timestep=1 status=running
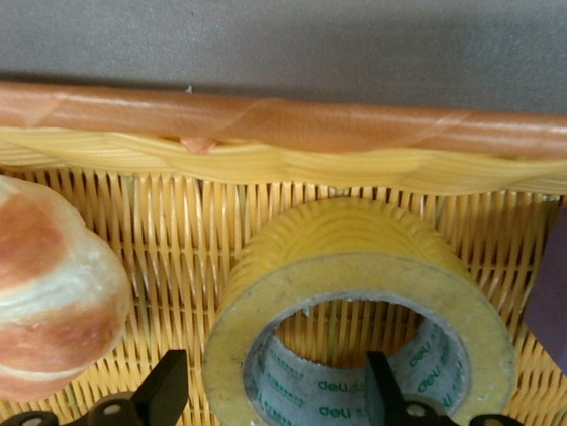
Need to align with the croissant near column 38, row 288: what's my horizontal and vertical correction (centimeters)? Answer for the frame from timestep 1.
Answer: 7.8cm left and 4.6cm up
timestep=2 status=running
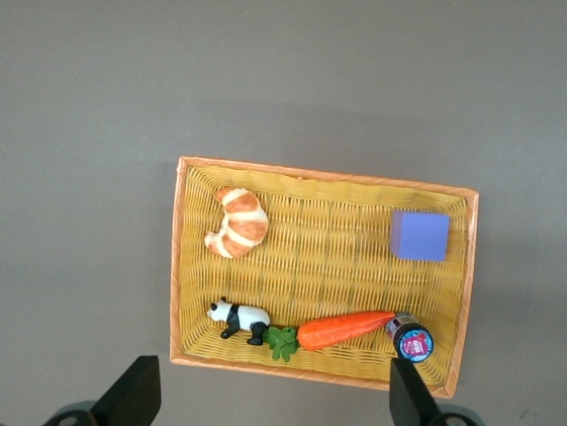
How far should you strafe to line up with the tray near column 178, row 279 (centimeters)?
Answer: 15.4cm left
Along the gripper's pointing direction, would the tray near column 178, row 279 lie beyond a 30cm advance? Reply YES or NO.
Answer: YES
